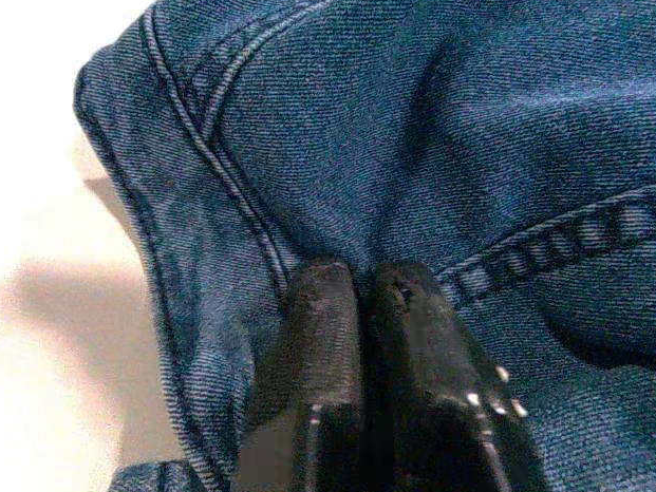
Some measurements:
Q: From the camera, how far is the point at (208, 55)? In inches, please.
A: 3.5 in
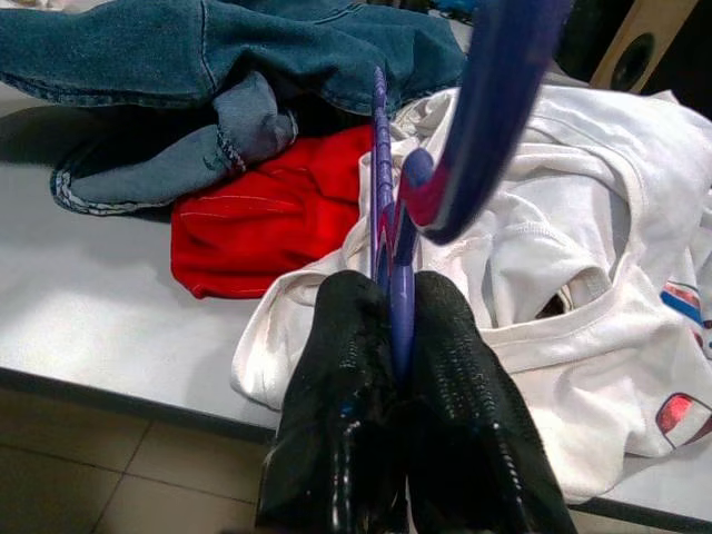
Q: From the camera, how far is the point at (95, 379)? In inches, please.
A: 7.8 in
